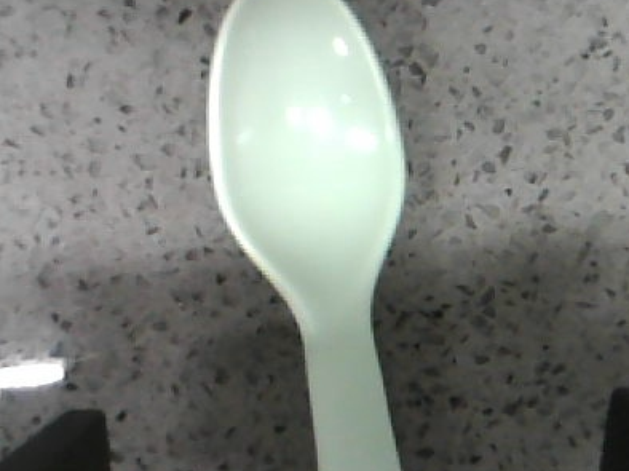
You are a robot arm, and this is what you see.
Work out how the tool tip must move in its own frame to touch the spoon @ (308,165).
left 0.007 meters, up 0.037 meters, forward 0.028 meters
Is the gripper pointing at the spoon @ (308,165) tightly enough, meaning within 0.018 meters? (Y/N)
N
